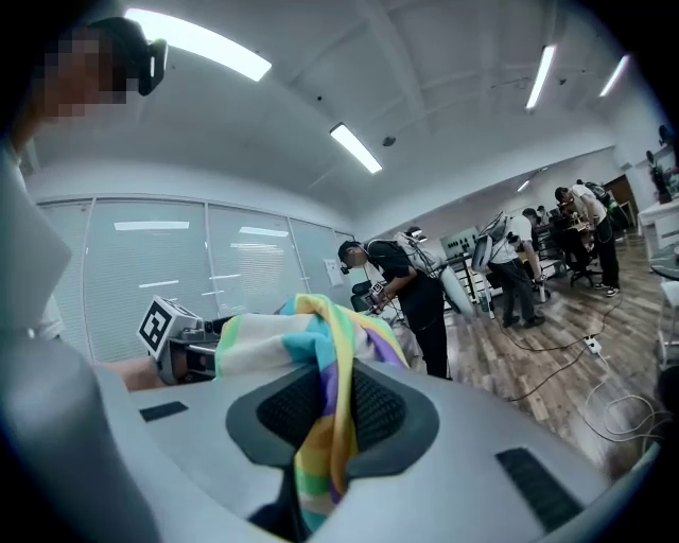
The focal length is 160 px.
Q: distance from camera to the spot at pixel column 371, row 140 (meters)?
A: 2.37
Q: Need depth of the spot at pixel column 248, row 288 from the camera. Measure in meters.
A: 1.40
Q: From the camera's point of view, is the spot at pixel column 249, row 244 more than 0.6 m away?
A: yes
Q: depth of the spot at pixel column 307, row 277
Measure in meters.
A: 2.07
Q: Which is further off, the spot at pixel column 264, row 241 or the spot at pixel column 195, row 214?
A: spot at pixel column 264, row 241
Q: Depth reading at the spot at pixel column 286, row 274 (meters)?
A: 1.82
